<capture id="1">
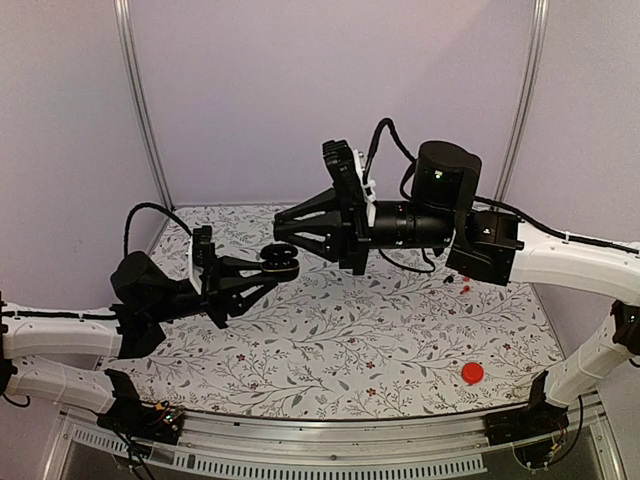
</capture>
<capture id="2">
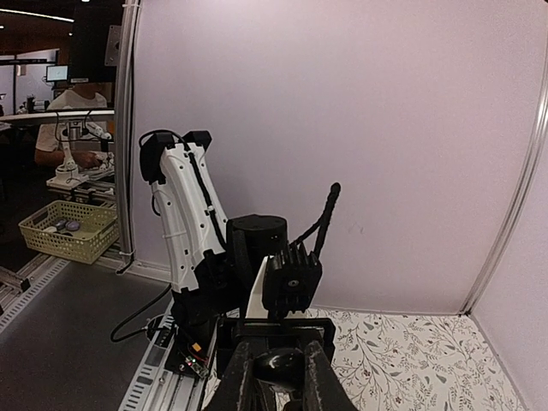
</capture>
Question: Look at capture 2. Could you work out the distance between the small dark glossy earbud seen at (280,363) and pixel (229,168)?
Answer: 0.592 m.

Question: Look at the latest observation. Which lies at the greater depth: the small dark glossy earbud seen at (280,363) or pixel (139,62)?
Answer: Pixel (139,62).

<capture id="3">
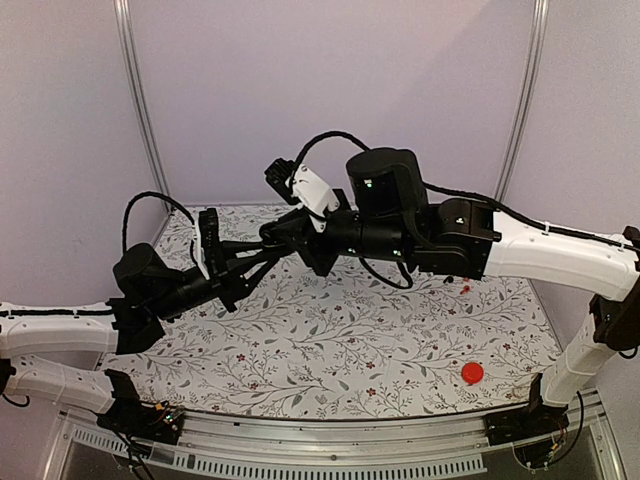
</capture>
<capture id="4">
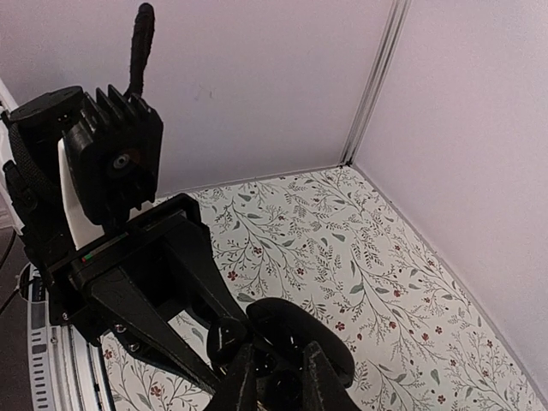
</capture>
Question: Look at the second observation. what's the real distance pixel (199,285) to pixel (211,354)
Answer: 0.243 m.

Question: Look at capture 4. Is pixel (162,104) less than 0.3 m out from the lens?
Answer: No.

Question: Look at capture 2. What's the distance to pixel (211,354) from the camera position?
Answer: 0.508 m.

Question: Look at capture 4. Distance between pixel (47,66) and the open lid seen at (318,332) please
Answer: 0.576 m.

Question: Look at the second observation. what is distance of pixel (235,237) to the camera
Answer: 0.280 m.

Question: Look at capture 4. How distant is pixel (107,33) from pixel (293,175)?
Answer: 0.541 m.

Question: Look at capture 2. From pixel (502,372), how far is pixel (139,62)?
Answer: 1.142 m.

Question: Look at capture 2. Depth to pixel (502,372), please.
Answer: 0.489 m.

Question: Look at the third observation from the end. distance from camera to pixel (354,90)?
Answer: 0.564 m.

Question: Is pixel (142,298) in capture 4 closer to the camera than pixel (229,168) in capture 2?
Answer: Yes.

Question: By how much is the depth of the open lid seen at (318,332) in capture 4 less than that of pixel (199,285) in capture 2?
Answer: 0.251 m.

